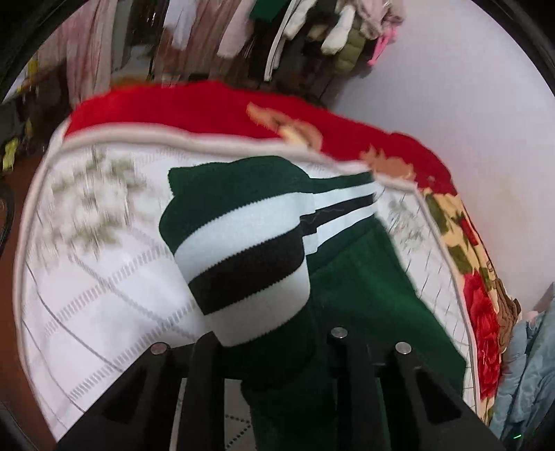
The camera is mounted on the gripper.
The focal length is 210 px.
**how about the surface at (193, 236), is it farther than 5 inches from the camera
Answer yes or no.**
no

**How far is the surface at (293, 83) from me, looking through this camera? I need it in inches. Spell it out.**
fifty-five inches

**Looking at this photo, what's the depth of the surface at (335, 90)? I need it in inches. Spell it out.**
fifty-three inches

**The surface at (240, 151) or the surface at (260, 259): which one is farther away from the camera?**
the surface at (240, 151)

